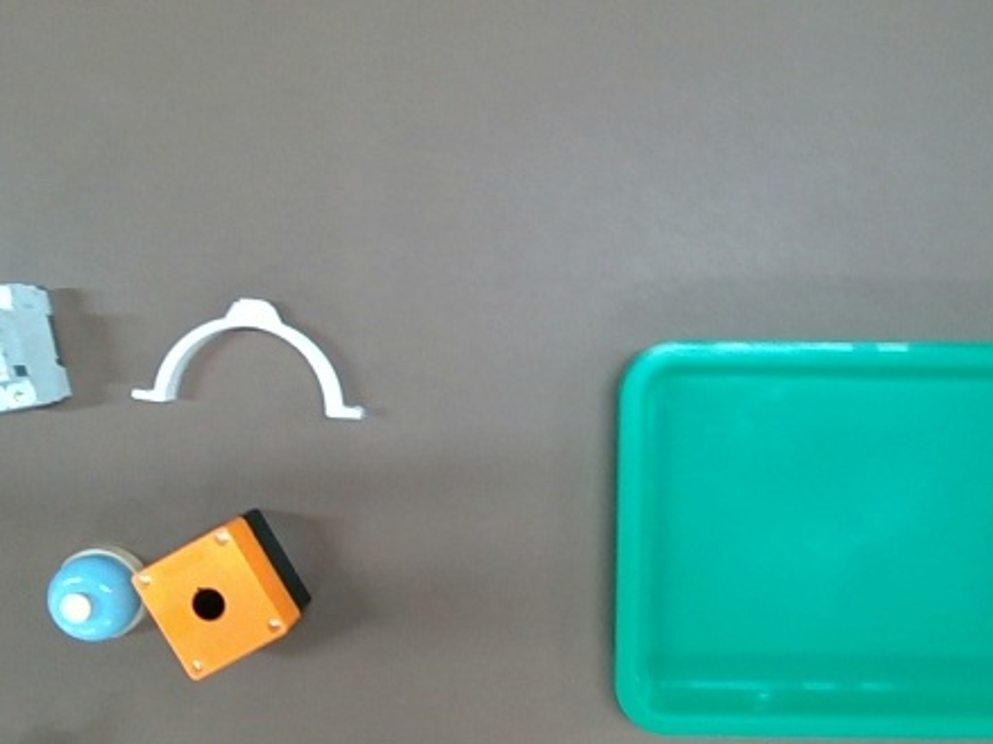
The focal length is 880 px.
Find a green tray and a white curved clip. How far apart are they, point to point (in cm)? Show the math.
Green tray: pixel (876, 536), depth ≈ 59.0 cm
White curved clip: pixel (250, 311), depth ≈ 56.9 cm
Gap in the image plane ≈ 44.0 cm
Depth gap = 59.0 - 56.9 = 2.1 cm
Straight-line distance = √(gap in the image plane² + depth gap²) = √(44.0² + 2.1²) = 44.1 cm
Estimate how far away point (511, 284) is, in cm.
57.4
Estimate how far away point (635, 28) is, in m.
0.549
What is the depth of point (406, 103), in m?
0.560
